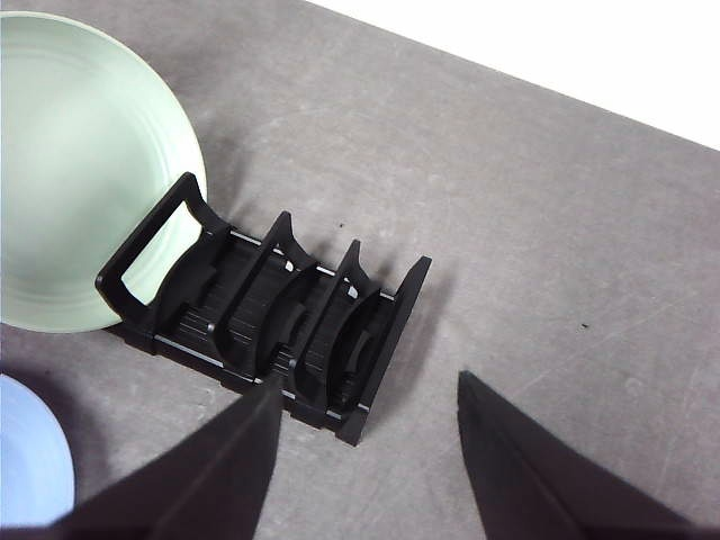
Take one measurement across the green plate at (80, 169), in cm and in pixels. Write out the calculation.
Real span: about 19.3 cm
Edges: (103, 33), (103, 327)
Span in the image = 327 - 33 = 294 px
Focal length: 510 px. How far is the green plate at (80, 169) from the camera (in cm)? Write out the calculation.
Depth = focal length * real span / span in the image = 510 * 19.3 / 294 = 33.5 cm
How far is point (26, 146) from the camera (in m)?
0.32
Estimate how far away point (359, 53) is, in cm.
58.2
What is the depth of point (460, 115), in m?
0.55
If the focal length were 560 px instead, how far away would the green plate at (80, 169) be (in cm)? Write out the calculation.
Depth = focal length * real span / span in the image = 560 * 19.3 / 294 = 36.8 cm
